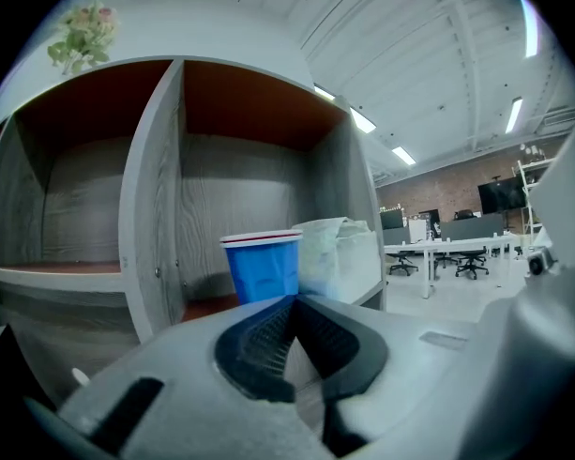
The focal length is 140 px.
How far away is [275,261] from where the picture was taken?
104 millimetres

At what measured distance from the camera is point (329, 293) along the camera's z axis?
12.5cm

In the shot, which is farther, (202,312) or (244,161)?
(244,161)

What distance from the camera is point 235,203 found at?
0.220 metres

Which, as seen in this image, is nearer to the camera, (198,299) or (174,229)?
(174,229)

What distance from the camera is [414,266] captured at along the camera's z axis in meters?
2.687

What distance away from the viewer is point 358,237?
0.142 m

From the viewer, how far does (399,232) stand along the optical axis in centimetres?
183.6

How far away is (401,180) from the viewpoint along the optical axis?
12.825ft

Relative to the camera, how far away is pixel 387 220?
203.2cm

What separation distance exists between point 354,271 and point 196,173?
25.9 cm

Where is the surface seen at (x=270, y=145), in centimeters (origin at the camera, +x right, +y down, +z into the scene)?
(-3.5, -17.0, 26.1)

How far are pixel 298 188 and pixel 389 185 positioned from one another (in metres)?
5.617

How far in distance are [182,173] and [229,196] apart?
8.4cm

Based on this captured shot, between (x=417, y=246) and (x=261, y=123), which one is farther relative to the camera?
(x=417, y=246)

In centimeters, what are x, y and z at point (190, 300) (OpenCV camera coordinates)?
(-13.8, 10.1, 16.7)

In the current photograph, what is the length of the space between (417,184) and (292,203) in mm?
5456

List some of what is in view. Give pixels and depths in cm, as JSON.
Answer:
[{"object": "cup", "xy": [261, 265], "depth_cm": 10.2}]
